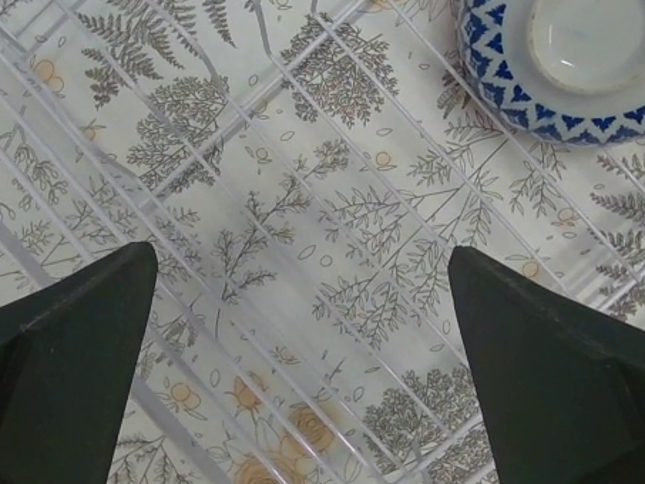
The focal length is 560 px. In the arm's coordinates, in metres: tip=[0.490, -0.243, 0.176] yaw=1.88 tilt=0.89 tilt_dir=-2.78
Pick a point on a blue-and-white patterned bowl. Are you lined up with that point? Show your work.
Blue-and-white patterned bowl: at (607, 0)
Where the gripper would land, going straight down: (321, 228)
Offset right in the picture ~ 0.106 m
Offset up in the picture ~ 0.088 m
Picture right, in the arm's axes = (cos(yaw), sin(yaw)) = (cos(1.88), sin(1.88)) = (-0.304, 0.953)
Picture up, in the arm's axes = (-sin(yaw), cos(yaw)) = (-0.953, -0.304)
Move = offset right * picture right + offset up * picture up = 0.106 * (-0.304, 0.953) + 0.088 * (-0.953, -0.304) = (-0.116, 0.074) m
Target = tip + move = (0.490, -0.243) + (-0.116, 0.074) = (0.374, -0.169) m
Distance to move = sqrt((-0.116)**2 + 0.074**2) = 0.138 m
Lined up (within 0.02 m)? 0.138 >= 0.02, so no
